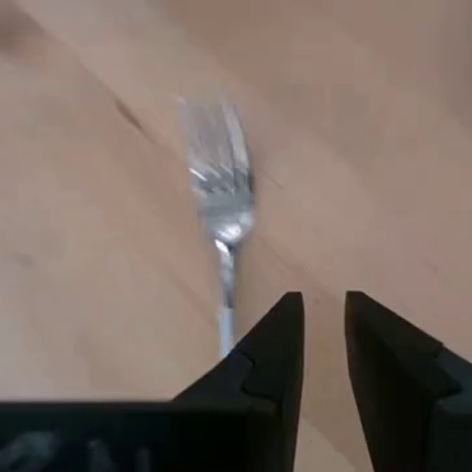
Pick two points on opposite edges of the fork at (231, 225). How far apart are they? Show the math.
Physical span ≈ 2.4 cm
Edges: (204, 230), (253, 222)
Span in pixels = √((253 − 204)² + (230 − 222)²) = 50 px
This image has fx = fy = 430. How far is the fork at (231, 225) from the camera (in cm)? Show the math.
Distance from the camera = focal length × physical span / span in pixels = 430 × 2.4 / 50 = 20.6 cm
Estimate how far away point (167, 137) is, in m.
0.21
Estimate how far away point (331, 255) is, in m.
0.19
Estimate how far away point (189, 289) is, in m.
0.20
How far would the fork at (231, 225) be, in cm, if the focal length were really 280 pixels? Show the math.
Distance from the camera = focal length × physical span / span in pixels = 280 × 2.4 / 50 = 13.4 cm
